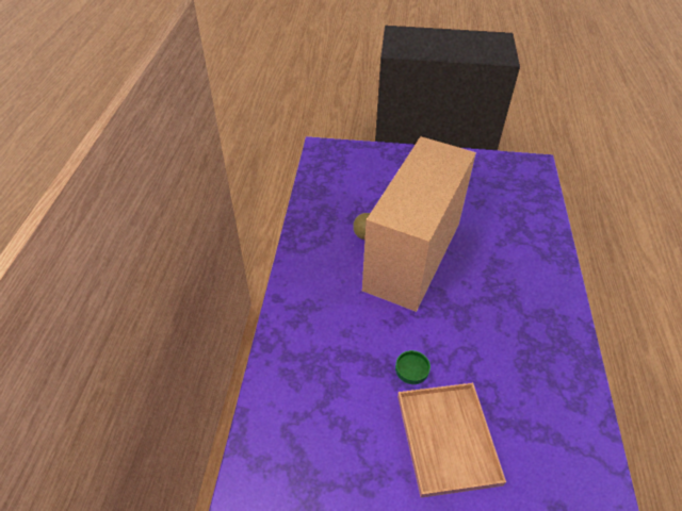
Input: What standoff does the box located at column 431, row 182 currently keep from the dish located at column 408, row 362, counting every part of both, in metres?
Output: about 0.093 meters
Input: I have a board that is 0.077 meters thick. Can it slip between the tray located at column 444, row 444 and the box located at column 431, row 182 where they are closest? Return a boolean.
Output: true
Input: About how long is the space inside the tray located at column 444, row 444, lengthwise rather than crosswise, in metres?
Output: about 0.155 meters
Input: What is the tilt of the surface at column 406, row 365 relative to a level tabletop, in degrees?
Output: about 0 deg
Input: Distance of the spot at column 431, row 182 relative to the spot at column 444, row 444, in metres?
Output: about 0.437 meters
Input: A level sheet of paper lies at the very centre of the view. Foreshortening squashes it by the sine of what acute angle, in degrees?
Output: about 48 deg
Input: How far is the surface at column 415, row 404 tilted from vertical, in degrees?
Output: about 90 deg
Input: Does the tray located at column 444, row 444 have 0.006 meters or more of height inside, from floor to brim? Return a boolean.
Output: true
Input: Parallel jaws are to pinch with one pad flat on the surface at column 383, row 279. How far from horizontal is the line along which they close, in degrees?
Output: about 0 deg
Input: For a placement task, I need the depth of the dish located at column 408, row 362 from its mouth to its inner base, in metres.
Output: about 0.011 meters
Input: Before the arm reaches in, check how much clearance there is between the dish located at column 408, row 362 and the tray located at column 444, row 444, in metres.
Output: about 0.017 meters
